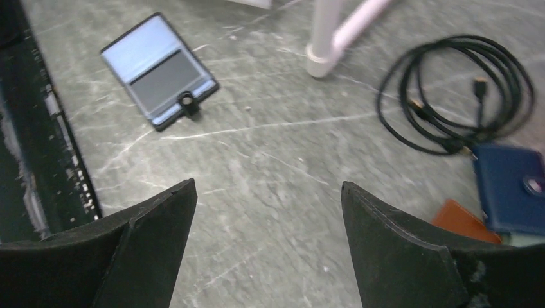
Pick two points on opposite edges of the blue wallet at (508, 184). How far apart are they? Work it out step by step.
Real span ≈ 10.6 cm
Edges: (508, 145), (508, 235)
Span in the image = 235 - 145 = 90 px
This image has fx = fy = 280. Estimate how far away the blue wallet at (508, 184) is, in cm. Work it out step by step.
Distance = focal length · real span / span in the image = 280 · 10.6 / 90 = 33.0 cm
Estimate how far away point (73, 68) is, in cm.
39.6
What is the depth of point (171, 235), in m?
0.117
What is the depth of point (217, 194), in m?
0.349
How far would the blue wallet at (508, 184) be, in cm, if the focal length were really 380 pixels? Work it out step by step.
Distance = focal length · real span / span in the image = 380 · 10.6 / 90 = 44.8 cm
